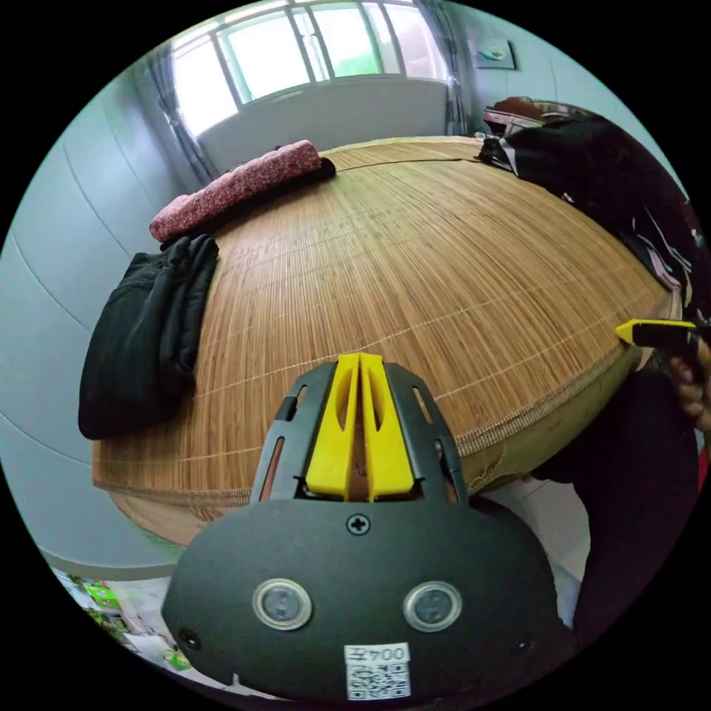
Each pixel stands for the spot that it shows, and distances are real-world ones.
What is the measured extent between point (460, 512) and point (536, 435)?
14.2cm

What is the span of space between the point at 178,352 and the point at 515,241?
46.8cm

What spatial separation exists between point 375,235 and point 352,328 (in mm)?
170

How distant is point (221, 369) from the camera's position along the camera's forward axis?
0.205 metres

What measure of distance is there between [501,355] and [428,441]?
4.99 inches

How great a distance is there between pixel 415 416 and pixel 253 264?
34.3 cm

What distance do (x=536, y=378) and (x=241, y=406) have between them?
0.859 feet

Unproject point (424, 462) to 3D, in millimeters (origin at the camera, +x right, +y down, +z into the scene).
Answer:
(24, 35, 67)

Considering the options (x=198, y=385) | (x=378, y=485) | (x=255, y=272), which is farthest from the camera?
(x=255, y=272)

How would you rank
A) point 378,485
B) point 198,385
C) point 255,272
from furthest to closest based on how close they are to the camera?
point 255,272, point 198,385, point 378,485

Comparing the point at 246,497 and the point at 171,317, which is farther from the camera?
the point at 171,317

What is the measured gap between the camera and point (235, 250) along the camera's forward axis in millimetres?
351

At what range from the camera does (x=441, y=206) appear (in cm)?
29.1

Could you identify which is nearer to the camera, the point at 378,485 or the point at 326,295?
the point at 378,485

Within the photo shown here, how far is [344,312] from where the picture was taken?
20.8 centimetres

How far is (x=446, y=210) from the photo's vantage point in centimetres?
27.9

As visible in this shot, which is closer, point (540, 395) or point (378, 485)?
point (378, 485)

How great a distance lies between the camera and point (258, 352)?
0.673 feet

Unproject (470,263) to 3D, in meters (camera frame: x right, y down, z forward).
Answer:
(0.133, -0.117, 0.209)

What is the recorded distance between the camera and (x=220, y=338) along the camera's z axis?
230 millimetres

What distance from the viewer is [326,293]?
0.744 ft

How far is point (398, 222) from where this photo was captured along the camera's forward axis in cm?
27.9

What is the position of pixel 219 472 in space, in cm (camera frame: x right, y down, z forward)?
(-12.4, 9.9, 14.9)
